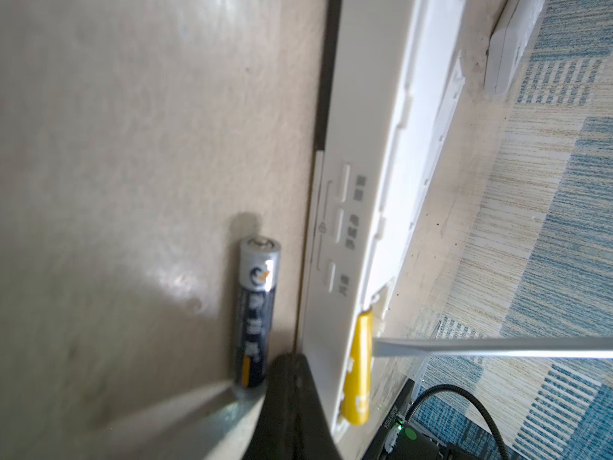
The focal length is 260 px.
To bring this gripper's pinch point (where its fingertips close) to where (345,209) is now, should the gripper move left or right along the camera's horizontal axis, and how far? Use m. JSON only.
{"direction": "right", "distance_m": 0.017}

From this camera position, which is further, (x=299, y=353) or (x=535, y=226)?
(x=535, y=226)

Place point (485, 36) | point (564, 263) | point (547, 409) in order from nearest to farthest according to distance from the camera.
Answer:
point (485, 36)
point (564, 263)
point (547, 409)

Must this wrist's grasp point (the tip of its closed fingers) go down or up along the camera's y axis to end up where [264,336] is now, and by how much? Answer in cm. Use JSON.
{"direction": "up", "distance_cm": 2.2}

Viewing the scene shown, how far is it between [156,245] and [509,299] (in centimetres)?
67.0

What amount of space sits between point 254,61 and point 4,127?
1.59 inches

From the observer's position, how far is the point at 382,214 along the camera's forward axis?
2.68 inches

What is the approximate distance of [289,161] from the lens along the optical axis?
68mm

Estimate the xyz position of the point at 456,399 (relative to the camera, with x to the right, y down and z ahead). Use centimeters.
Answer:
(34.2, 36.5, 62.7)

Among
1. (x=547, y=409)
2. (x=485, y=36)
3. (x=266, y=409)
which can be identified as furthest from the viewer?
(x=547, y=409)

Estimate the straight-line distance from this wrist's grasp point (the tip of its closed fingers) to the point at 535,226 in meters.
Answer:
0.599

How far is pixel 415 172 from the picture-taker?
0.076 m

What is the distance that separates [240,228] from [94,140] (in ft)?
0.108

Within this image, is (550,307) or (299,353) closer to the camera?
(299,353)

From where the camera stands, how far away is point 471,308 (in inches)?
23.08

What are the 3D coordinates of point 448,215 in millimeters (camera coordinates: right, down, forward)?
(150, -15, 284)

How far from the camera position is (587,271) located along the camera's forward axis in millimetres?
475

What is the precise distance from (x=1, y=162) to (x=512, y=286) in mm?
685

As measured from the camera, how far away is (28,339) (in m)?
0.036

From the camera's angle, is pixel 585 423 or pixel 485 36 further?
pixel 585 423

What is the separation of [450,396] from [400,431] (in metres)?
0.351

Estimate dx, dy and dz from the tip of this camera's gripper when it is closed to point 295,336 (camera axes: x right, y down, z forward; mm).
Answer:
(2, -11, 3)

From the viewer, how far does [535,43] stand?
47.3cm

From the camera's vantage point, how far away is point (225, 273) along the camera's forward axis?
0.063 meters

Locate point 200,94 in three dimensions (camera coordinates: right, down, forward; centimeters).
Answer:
(-1.9, -2.3, 4.5)

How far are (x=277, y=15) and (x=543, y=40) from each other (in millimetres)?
648

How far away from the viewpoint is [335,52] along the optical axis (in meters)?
0.069
